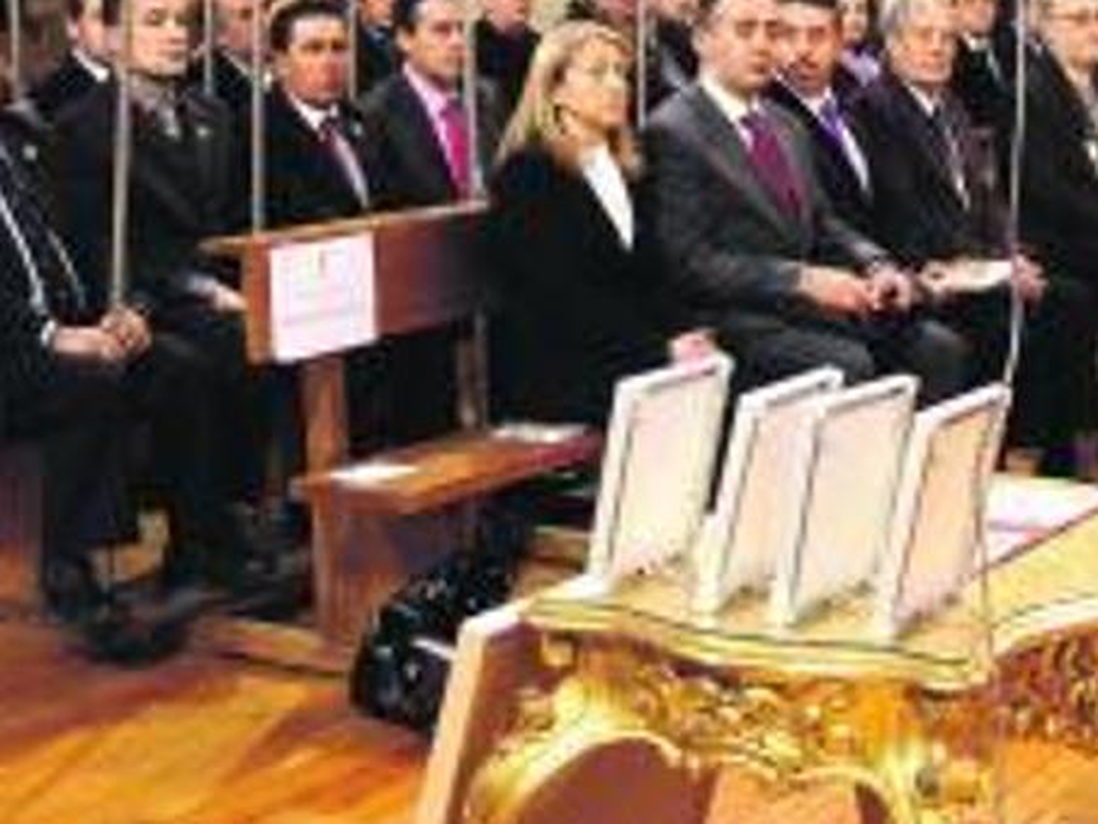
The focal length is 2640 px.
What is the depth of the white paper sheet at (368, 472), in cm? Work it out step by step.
Endpoints: (329, 481), (419, 466)
True span ≈ 16.8 cm
Apparent span = √((419 - 329)² + (481 - 466)²) = 91 px
Distance from the camera = focal length × true span / apparent span = 2640 × 16.8 / 91 = 487.4 cm
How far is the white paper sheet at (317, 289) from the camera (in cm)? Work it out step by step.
Endpoints: (321, 238), (321, 357)
True span ≈ 21.7 cm
Apparent span = 357 - 238 = 119 px
Distance from the camera = focal length × true span / apparent span = 2640 × 21.7 / 119 = 481.4 cm
